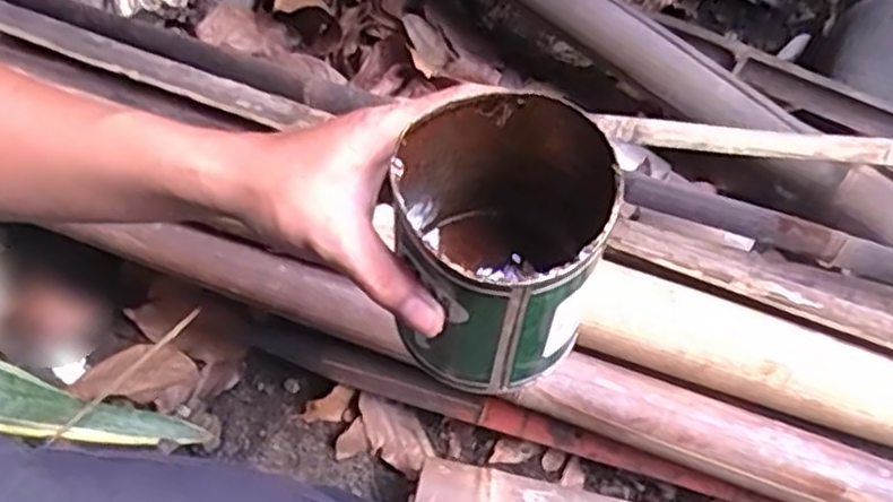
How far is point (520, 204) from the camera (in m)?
0.341
